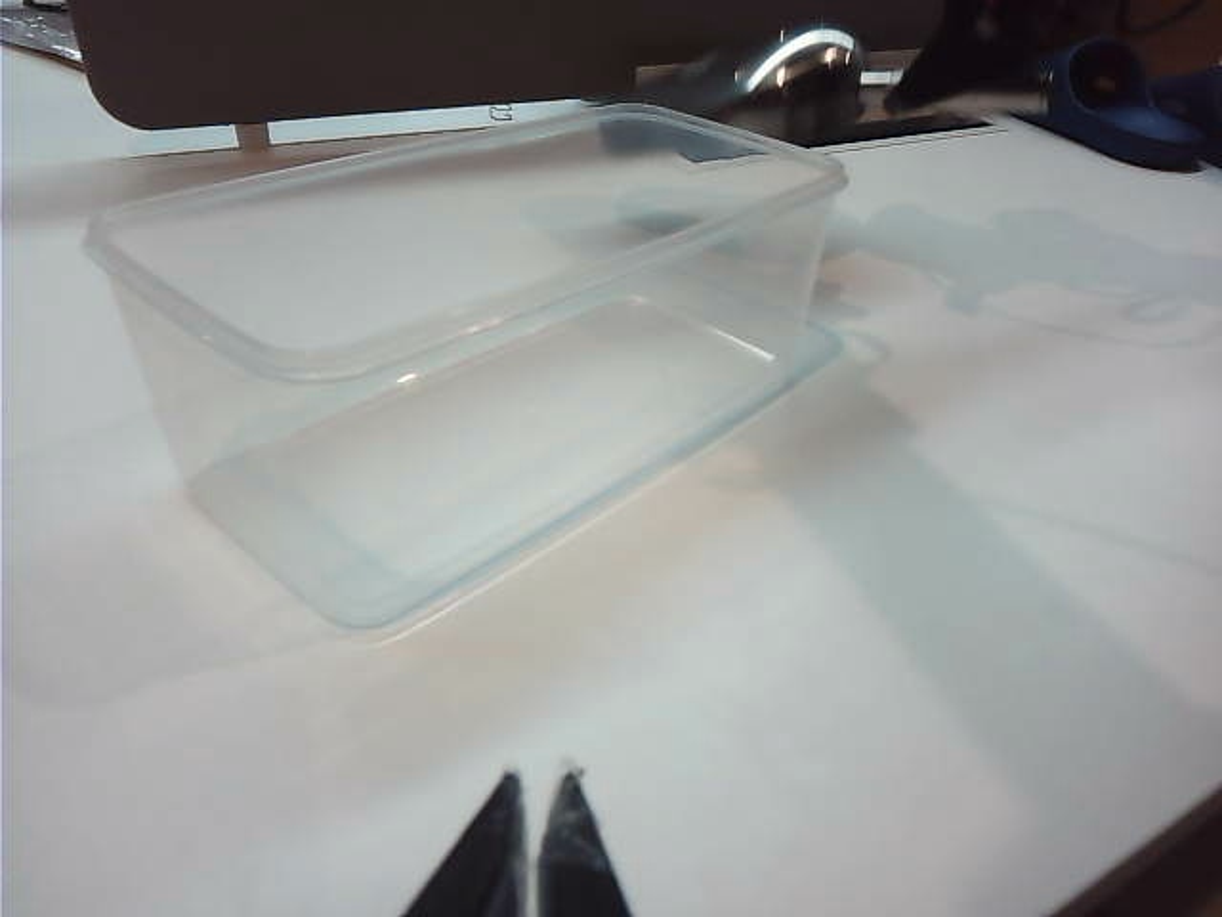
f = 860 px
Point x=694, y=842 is 0.0 cm above the table.
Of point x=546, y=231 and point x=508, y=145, point x=546, y=231 is lower.
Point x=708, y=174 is 8.3 cm above the table.
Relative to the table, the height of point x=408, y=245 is 6.4 cm.
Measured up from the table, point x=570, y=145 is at 9.2 cm.
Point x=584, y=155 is 8.6 cm above the table.
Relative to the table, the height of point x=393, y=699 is 0.0 cm.
